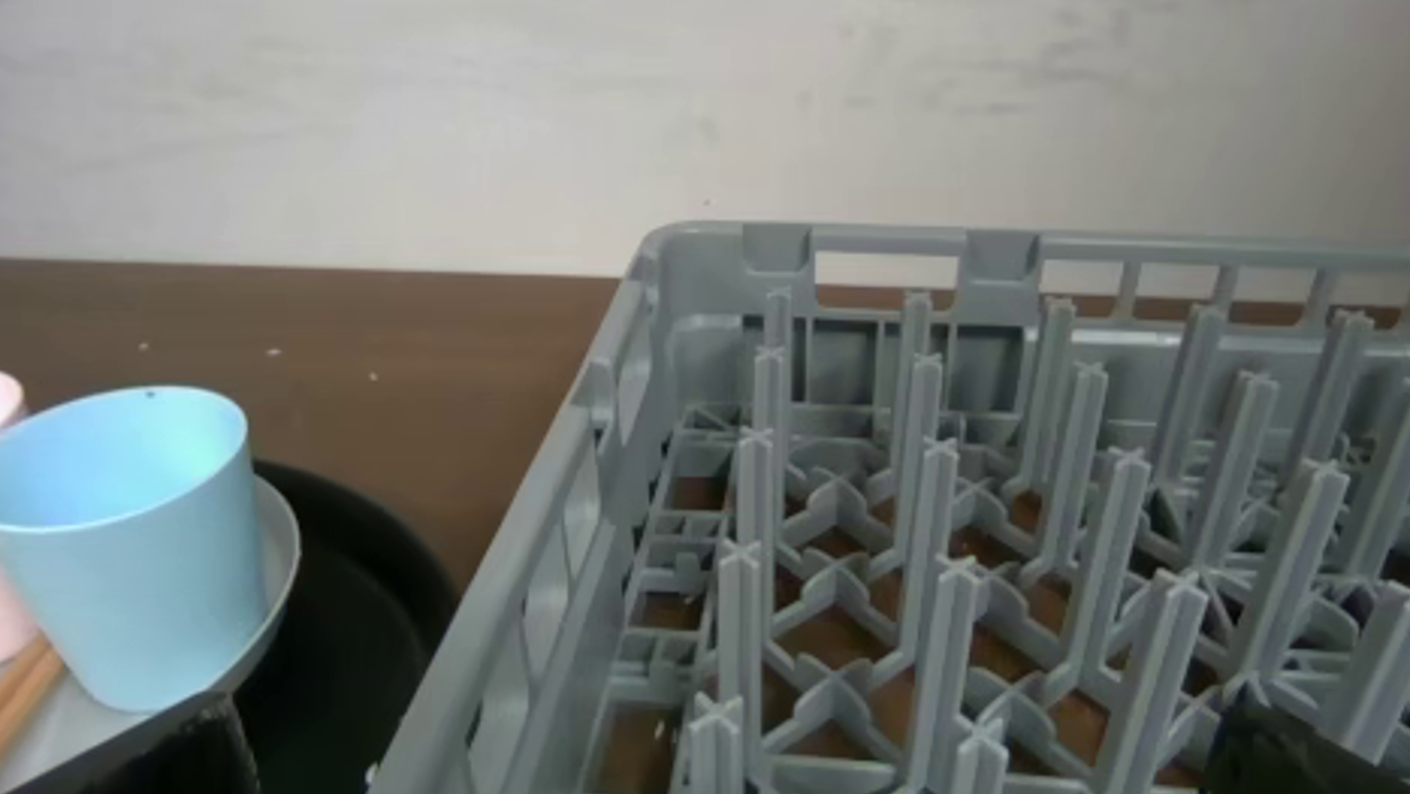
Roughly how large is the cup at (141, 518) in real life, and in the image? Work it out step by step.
Real span ~ 10.0 cm
Edges: (64, 404), (235, 657)
Apparent span = sqrt((235 - 64)**2 + (657 - 404)**2) = 305 px
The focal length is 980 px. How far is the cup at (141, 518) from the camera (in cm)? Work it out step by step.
Distance = focal length * real span / apparent span = 980 * 10.0 / 305 = 32.1 cm
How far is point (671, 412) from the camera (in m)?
0.440
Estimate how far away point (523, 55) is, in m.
0.579
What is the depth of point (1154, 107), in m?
0.556
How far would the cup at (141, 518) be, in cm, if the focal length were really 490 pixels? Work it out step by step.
Distance = focal length * real span / apparent span = 490 * 10.0 / 305 = 16.1 cm
